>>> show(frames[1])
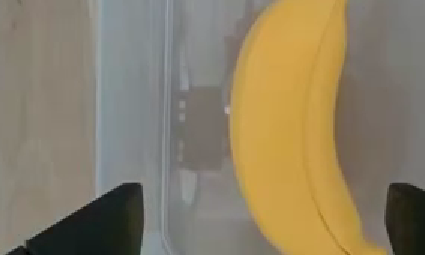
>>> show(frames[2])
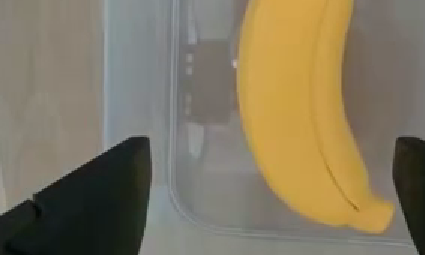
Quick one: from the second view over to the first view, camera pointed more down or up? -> up
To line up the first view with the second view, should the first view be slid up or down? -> up
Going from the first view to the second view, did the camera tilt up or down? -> down
